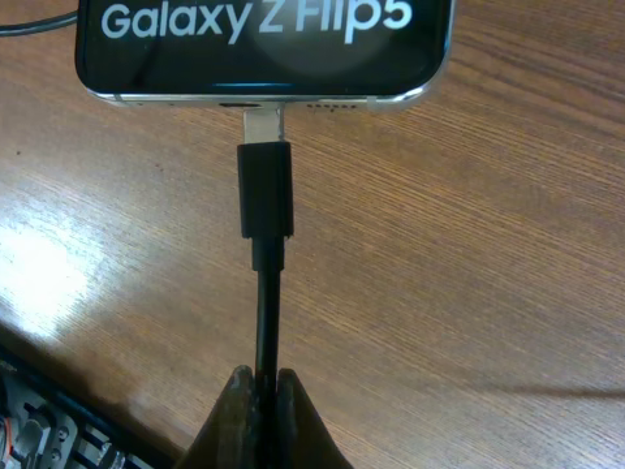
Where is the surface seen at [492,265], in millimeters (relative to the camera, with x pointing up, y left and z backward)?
(-19, -109, -268)

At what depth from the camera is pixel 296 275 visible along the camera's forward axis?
29.3 centimetres

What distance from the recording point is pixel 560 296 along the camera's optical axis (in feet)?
0.86

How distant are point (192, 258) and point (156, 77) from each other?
0.804 feet

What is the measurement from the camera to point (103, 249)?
0.33 meters

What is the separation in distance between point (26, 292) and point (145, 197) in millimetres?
143

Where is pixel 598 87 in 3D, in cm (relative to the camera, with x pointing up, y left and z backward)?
(8.4, -16.3, -25.7)

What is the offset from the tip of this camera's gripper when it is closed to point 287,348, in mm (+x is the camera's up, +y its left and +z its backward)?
(-45, 9, -200)

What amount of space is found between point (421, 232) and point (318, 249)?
0.07 meters

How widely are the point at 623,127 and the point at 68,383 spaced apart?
428 mm

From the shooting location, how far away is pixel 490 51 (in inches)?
10.57

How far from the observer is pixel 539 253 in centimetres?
26.3

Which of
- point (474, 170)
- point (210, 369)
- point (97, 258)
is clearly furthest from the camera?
point (97, 258)

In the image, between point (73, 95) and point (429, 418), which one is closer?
point (429, 418)

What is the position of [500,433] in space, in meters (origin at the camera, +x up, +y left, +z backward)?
(-0.121, -0.114, -0.268)

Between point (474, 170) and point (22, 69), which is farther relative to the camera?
point (22, 69)

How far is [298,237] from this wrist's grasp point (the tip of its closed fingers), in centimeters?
20.1

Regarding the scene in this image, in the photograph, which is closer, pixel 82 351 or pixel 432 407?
pixel 432 407

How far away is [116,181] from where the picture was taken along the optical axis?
32.3cm

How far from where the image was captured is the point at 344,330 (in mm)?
287

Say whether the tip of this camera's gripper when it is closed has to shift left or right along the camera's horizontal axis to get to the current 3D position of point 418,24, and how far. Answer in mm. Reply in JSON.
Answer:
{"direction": "right", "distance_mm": 27}

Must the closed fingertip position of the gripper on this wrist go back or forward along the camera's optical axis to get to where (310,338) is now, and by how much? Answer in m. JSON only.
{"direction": "forward", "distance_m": 0.197}

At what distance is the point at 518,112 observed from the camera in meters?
0.27

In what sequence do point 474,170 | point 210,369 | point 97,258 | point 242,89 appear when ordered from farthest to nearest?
point 97,258
point 210,369
point 474,170
point 242,89

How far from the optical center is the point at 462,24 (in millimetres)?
272

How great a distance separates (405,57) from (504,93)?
0.23 metres

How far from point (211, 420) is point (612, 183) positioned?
27.1 cm
